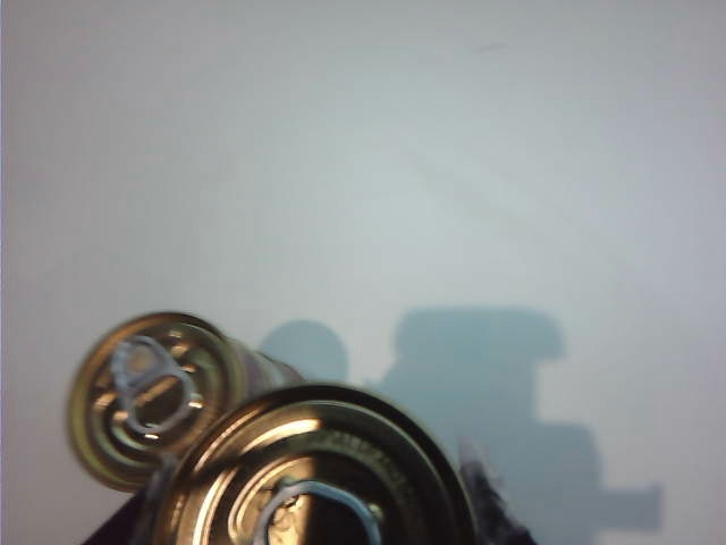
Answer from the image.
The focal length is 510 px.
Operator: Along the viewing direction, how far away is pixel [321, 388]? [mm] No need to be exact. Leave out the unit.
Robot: 96
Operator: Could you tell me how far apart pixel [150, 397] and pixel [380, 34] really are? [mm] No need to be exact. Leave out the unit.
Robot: 297
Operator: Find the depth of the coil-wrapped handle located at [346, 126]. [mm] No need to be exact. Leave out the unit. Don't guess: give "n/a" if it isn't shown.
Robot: n/a
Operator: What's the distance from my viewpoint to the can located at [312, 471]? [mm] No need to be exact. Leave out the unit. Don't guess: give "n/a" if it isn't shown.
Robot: 91
